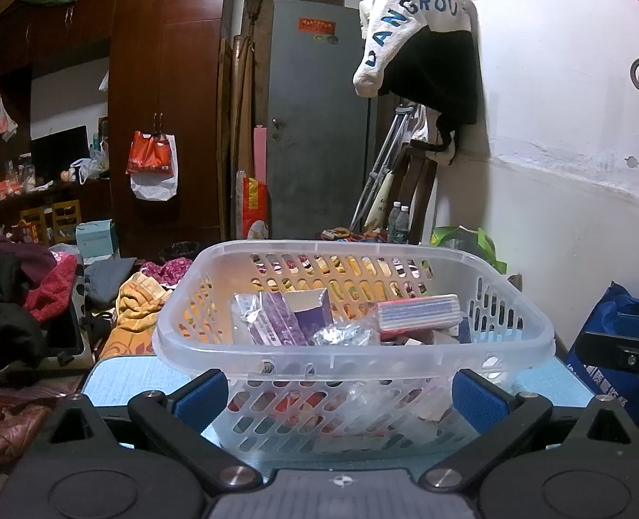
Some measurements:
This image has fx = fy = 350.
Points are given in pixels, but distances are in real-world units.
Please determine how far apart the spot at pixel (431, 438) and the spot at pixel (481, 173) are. Taking depth into account, the spot at pixel (431, 438) and the spot at pixel (481, 173) are 1170 mm apart.
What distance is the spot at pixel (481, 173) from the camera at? Seen from the camera, the spot at pixel (481, 173) lies at a depth of 1184 mm.
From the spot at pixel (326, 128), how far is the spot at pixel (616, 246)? The Euclidean distance from the spot at pixel (326, 128) to the spot at pixel (616, 246) measures 2236 mm.
